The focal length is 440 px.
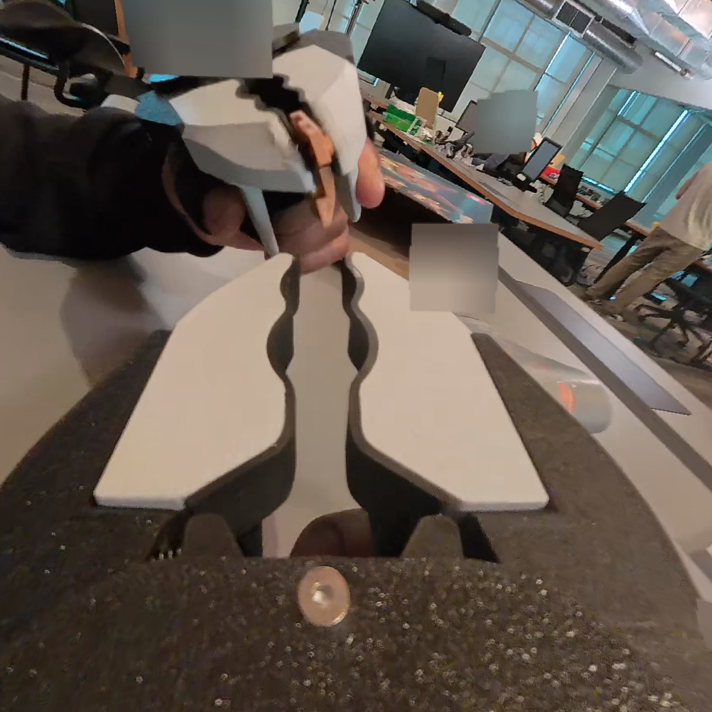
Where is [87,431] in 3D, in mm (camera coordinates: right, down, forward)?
(-44, 12, 72)

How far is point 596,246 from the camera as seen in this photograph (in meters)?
2.64

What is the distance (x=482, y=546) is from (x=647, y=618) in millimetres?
19

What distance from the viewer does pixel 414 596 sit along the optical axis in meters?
0.06

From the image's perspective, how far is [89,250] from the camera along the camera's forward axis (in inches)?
10.76

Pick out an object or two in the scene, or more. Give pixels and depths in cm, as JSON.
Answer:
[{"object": "grey table", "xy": [23, 311], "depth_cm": 22.6}]

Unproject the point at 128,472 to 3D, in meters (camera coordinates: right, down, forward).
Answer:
(-0.034, 0.017, 0.067)

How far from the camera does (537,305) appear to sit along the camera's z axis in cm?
63.1

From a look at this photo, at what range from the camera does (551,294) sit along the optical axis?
717mm

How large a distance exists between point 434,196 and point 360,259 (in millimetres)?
485

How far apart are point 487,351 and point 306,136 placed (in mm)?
72

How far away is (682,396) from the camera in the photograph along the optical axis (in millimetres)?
588

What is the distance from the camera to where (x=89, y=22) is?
5.137ft

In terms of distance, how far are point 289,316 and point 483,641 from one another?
0.07 m

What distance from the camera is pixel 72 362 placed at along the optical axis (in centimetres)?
21.7
